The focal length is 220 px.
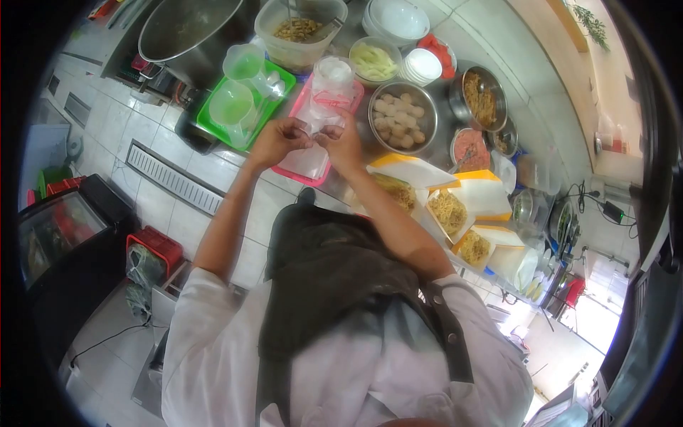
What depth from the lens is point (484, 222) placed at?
665mm

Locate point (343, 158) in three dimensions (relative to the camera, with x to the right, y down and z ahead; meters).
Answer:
(-0.019, -0.109, 0.408)

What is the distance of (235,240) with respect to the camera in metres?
0.37

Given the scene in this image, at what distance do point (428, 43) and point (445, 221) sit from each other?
1.803 ft

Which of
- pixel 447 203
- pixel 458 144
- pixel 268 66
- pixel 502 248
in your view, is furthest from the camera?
pixel 502 248

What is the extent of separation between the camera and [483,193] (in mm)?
571

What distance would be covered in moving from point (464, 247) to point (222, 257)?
0.76m

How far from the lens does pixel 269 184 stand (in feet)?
4.52

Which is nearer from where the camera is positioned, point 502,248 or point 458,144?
point 458,144

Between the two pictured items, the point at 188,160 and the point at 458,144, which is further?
the point at 188,160

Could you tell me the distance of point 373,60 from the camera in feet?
1.43

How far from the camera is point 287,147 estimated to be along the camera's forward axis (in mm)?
387

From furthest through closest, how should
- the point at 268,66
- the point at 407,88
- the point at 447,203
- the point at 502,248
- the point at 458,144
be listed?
the point at 502,248 → the point at 447,203 → the point at 458,144 → the point at 407,88 → the point at 268,66

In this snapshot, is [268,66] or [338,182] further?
[338,182]

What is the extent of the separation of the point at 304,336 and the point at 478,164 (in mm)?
659

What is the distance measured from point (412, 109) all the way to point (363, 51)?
21.0 cm

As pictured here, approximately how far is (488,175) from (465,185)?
11.5cm

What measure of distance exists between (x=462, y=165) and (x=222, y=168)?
53.00 inches

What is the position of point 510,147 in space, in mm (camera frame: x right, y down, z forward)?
(612, -266, 662)

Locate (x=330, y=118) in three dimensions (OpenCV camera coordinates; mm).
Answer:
(-54, -230, 477)

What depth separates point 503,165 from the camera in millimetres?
611

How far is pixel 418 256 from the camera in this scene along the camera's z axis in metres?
0.37

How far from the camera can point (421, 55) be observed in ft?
1.37
